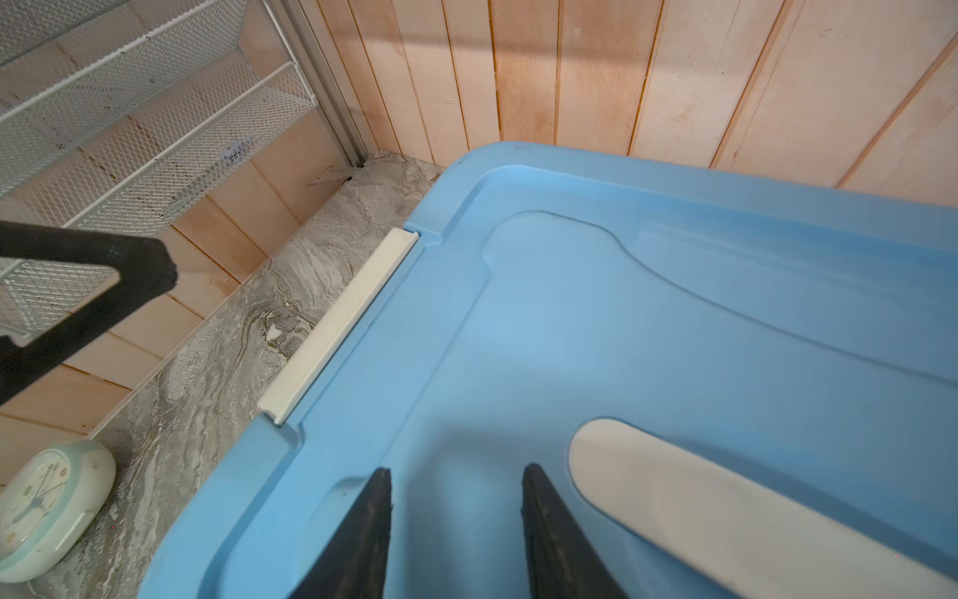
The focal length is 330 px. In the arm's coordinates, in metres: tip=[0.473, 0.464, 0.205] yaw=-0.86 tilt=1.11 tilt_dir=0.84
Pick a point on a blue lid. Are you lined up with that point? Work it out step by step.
Blue lid: pixel (736, 313)
Going straight down, the gripper lands at: (457, 488)
Offset right in the picture ≈ 0.093 m
Offset up in the picture ≈ 0.042 m
Picture right, in the arm's axes = (cos(yaw), sin(yaw)) = (cos(-0.86), sin(-0.86)) = (0.652, -0.758)
Picture up, in the arm's axes = (-sin(yaw), cos(yaw)) = (0.758, 0.652)
Move = offset right × picture right + offset up × picture up = 0.093 × (0.652, -0.758) + 0.042 × (0.758, 0.652) = (0.092, -0.043) m
Target = tip + move = (0.473, 0.464) + (0.092, -0.043) = (0.565, 0.421) m
Length of the move = √(0.092² + (-0.043)²) = 0.102 m
Lined up (within 0.02 m)? 0.102 ≥ 0.02, so no
